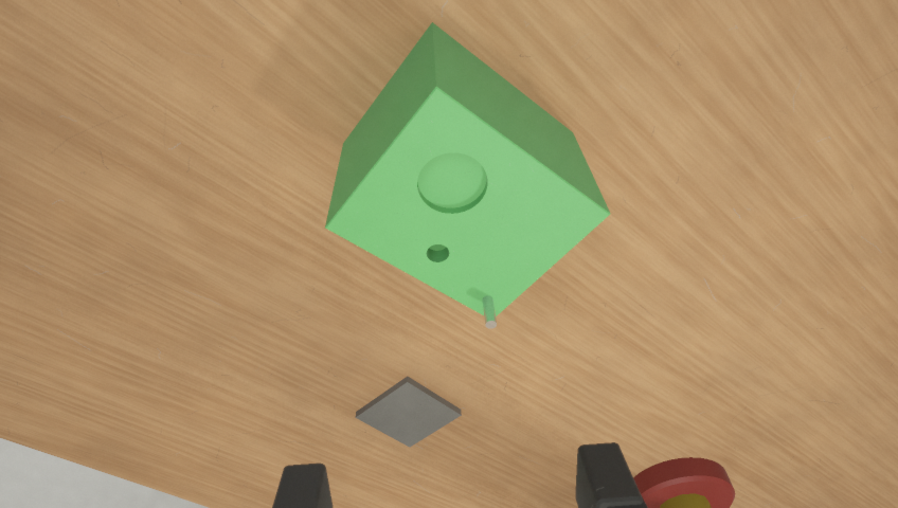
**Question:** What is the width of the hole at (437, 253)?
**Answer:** about 0.010 meters

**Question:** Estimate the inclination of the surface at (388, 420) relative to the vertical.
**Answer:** about 90°

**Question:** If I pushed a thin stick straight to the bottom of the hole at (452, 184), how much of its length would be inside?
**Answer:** about 0.004 meters

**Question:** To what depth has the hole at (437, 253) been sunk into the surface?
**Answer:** about 0.008 meters

